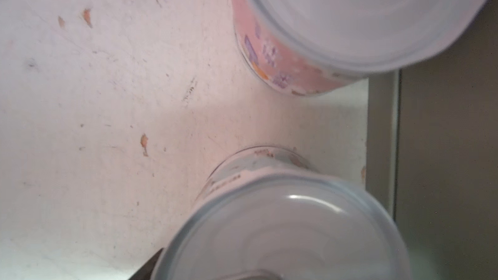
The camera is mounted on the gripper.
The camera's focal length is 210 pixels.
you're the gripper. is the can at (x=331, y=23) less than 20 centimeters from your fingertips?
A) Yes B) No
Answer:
A
